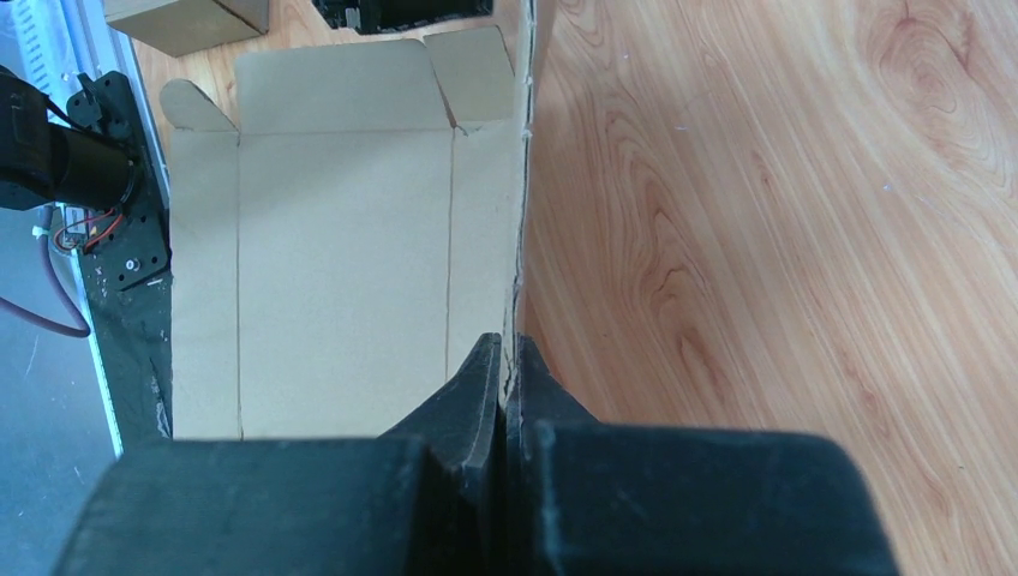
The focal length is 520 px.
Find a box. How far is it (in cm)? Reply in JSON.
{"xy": [181, 27], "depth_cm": 42.3}
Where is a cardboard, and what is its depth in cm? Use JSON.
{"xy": [348, 201], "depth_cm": 33.1}
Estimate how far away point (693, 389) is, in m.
0.33
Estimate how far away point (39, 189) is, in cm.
37.8
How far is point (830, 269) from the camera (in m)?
0.31
